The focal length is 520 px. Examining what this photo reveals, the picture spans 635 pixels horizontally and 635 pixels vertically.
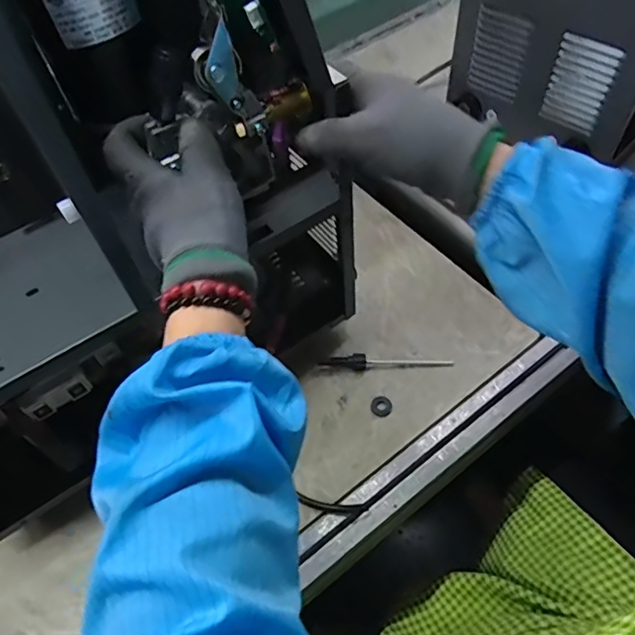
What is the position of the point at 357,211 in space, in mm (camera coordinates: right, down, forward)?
(55, -145, 716)

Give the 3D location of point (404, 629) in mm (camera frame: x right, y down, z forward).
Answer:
(101, 364, 611)

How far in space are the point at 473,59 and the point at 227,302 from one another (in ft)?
1.83

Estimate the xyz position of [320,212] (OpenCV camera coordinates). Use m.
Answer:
(0.002, -0.089, 0.442)

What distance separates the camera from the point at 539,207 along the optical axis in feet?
0.99

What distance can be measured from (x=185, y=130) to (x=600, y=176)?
0.862ft

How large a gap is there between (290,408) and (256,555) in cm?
8.1

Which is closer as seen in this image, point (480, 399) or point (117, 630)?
point (117, 630)

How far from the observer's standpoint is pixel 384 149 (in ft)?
1.13

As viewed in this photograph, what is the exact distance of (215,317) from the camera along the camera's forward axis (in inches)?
12.06

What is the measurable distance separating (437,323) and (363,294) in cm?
9.8

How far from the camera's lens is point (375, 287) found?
0.66 m

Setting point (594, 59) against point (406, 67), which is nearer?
point (594, 59)

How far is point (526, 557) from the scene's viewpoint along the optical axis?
0.63 m

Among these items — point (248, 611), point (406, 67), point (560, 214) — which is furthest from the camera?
point (406, 67)

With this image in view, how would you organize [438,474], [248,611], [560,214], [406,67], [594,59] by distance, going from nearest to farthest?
1. [248,611]
2. [560,214]
3. [438,474]
4. [594,59]
5. [406,67]

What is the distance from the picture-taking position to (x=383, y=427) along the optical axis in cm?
54.6

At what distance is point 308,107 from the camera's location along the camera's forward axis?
0.41m

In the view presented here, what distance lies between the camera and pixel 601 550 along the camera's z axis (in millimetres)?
584

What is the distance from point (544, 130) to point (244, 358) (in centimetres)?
58.7

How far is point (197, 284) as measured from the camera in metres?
0.31

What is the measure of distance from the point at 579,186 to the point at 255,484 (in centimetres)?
24.7

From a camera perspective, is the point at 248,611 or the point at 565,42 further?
the point at 565,42
